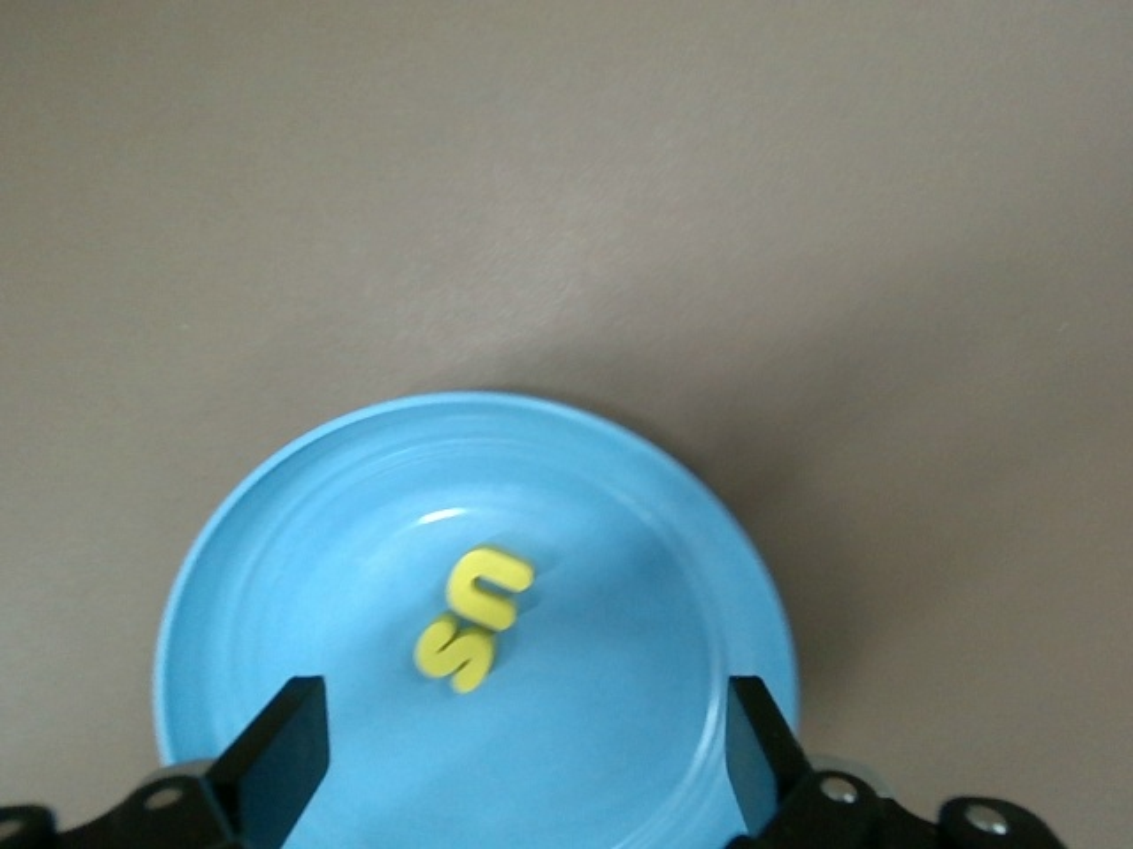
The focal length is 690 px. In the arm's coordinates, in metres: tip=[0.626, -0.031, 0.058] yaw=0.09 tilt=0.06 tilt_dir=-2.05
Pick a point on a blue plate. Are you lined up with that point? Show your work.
Blue plate: at (588, 741)
Where the gripper would land: (546, 598)
Offset right in the image ≈ 0.013 m
Offset up in the image ≈ -0.049 m
Image right, in the arm's axes = (cos(yaw), sin(yaw)) = (cos(0.09), sin(0.09)) = (0.996, 0.090)
Image up, in the arm's axes = (-sin(yaw), cos(yaw)) = (-0.090, 0.996)
Move = offset right × image right + offset up × image up = 0.013 × (0.996, 0.090) + (-0.049) × (-0.090, 0.996) = (0.017, -0.048) m
New position = tip + move = (0.626, -0.031) + (0.017, -0.048) = (0.643, -0.079) m
Distance to move = √(0.017² + (-0.048)²) = 0.051 m
Lined up (within 0.02 m)? 0.051 ≥ 0.02, so no
